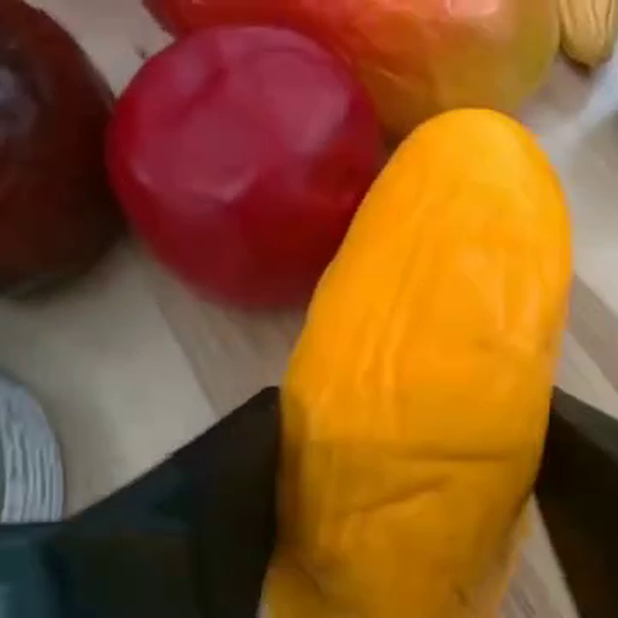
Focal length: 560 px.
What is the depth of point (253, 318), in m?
0.151
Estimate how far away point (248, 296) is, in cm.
12.2
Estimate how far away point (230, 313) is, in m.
0.152
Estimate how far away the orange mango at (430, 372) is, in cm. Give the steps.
Real size ≈ 4.4 cm
Endpoints: (293, 348), (552, 394)
Size in the image = sqrt((552 - 293)^2 + (394 - 348)^2) = 263 px
Distance from the camera = focal length * real size / size in the image = 560 * 4.4 / 263 = 9.4 cm
